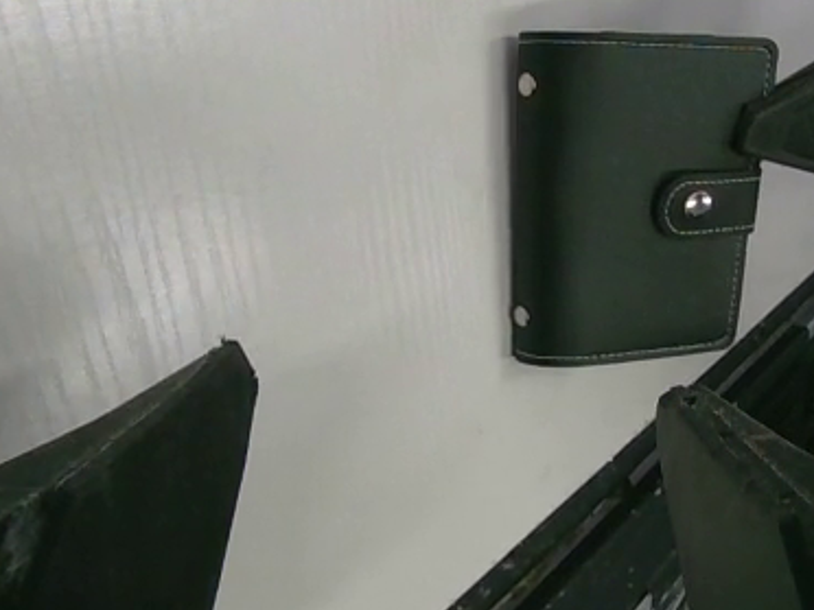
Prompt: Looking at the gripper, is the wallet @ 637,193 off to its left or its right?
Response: right

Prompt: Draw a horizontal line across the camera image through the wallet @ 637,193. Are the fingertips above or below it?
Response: below

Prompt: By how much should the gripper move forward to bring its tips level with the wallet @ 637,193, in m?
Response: 0.115 meters

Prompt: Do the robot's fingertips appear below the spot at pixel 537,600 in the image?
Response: no

